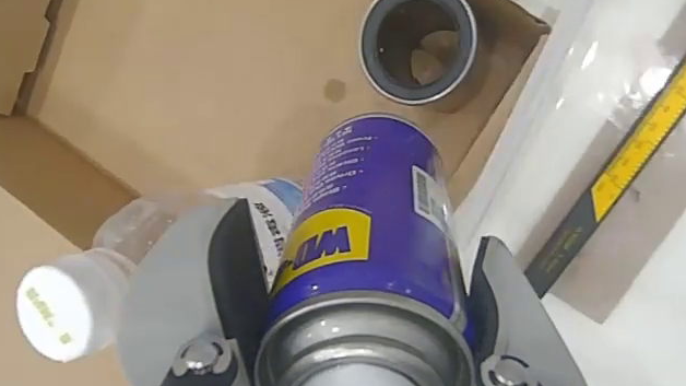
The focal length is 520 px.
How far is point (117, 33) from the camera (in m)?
0.334
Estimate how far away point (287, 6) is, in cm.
29.9
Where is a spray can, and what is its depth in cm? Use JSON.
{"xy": [365, 365], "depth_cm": 9.8}
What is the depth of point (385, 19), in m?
0.219
